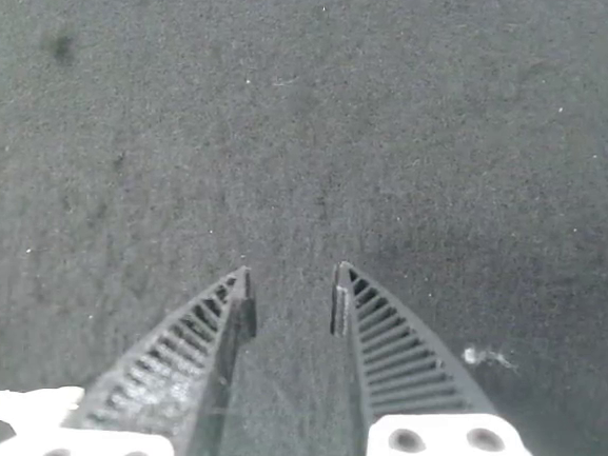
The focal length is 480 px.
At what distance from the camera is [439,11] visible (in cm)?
19.1

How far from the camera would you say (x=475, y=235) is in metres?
0.16

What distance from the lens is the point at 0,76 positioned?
9.59 inches

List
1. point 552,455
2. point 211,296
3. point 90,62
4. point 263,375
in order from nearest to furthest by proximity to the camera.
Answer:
point 211,296
point 552,455
point 263,375
point 90,62

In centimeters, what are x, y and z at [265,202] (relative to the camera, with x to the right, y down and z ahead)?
(-1.5, -1.0, 18.6)

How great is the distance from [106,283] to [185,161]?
0.06 m

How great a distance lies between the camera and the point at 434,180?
0.17 meters

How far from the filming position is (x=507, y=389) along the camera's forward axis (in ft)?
0.48

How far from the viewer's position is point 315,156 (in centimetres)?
18.7

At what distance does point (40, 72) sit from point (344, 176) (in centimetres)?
16.7

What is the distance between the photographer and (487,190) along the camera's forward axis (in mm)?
167

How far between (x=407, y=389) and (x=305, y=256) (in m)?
0.09

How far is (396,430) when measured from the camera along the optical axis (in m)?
0.08

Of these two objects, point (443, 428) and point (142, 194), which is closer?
point (443, 428)

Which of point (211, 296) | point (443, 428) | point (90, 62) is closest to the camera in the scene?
point (443, 428)

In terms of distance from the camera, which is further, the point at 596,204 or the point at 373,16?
the point at 373,16

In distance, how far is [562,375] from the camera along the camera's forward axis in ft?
0.48

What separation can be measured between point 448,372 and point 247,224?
11.0cm

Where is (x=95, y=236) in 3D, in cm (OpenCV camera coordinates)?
(-8.8, 0.4, 20.1)

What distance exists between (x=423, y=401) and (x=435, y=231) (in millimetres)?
89

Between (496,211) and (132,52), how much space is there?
17.7cm

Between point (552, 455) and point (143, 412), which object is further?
point (552, 455)

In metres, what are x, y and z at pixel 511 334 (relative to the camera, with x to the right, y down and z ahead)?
(0.065, 0.033, 0.152)
